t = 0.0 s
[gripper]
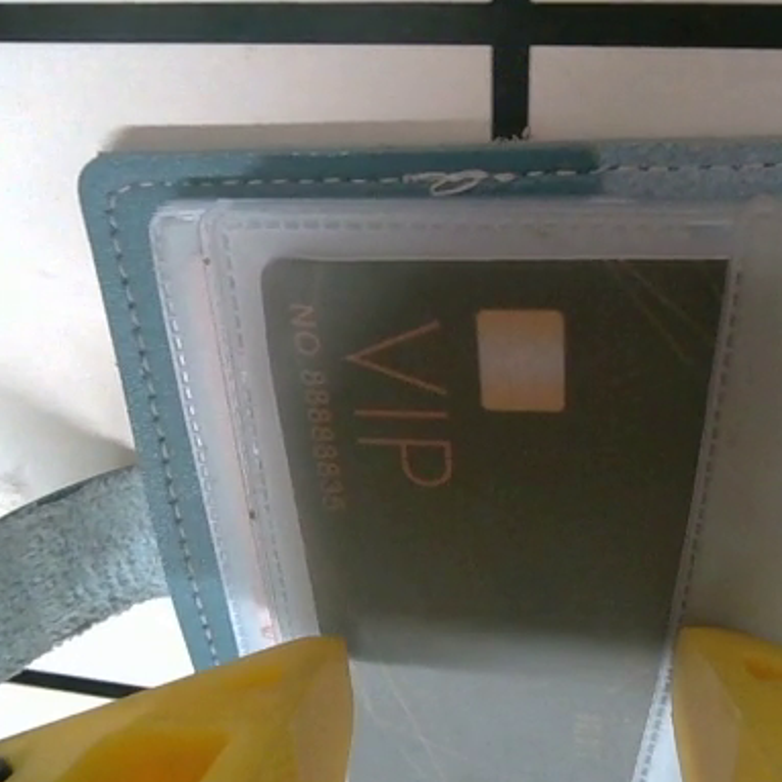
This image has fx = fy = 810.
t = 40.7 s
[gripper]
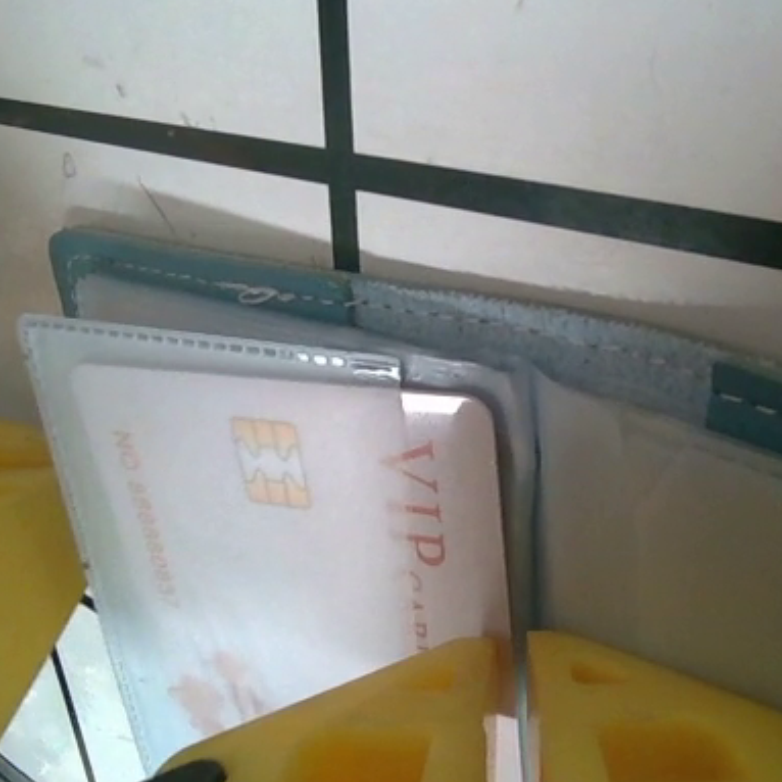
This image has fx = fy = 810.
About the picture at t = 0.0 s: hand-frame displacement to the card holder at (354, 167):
1 in left; 2 in up; 1 in forward
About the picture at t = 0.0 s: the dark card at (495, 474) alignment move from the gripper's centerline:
0 in left; 1 in up
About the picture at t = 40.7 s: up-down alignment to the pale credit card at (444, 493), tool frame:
1 in up
